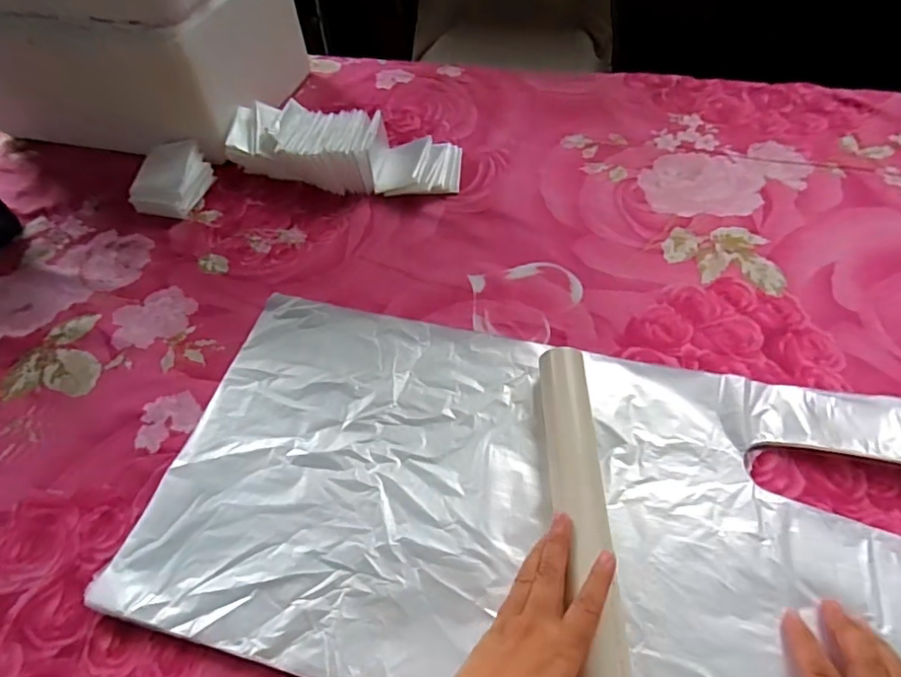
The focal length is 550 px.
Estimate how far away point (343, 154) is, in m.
0.660
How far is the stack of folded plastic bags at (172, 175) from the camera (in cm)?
68.0
